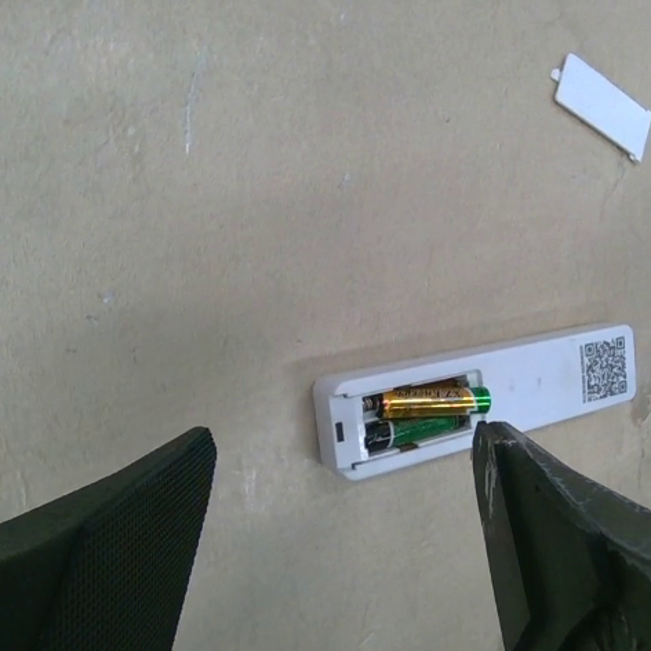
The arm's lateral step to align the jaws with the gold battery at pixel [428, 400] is 2.4 centimeters right.
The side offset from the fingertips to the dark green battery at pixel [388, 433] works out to 1.0 centimeters right.
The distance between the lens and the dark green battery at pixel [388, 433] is 21.0 centimeters.
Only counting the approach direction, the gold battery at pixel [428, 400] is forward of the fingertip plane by 4.4 centimeters.
